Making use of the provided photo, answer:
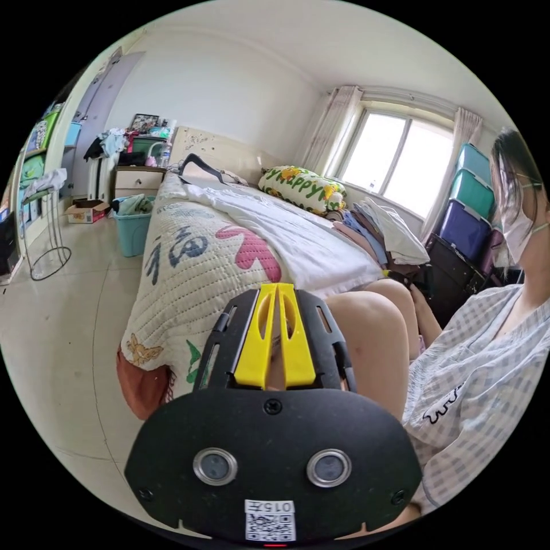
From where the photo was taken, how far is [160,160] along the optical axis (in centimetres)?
126.3

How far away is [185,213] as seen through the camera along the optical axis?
11.91 inches

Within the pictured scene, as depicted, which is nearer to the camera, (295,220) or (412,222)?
(295,220)

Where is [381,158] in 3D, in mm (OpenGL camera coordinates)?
(1583, 1840, -1693)

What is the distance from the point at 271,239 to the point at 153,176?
1.91 meters

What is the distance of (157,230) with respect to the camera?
0.25m

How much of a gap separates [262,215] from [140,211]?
39.39 inches

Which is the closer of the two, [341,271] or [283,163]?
[341,271]

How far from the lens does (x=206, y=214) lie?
324 millimetres

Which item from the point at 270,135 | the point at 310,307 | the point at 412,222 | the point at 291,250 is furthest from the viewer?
the point at 270,135

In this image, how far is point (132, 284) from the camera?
66.1 cm

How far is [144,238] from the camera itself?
81.4 cm

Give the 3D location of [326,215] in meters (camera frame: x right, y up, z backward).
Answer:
(0.636, 0.816, -1.881)

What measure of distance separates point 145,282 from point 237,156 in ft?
8.82

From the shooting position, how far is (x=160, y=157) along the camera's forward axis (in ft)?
4.10

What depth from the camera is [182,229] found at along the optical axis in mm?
233

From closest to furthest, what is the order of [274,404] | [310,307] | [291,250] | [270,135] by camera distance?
1. [274,404]
2. [310,307]
3. [291,250]
4. [270,135]

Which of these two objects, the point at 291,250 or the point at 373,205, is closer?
the point at 291,250

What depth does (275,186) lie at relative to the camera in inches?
76.83

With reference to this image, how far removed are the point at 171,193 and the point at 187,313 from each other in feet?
1.72

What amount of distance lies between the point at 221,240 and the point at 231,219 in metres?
0.17

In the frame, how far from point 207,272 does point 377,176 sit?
8.977ft

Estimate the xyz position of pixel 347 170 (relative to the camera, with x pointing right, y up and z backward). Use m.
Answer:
(1.179, 1.822, -2.152)
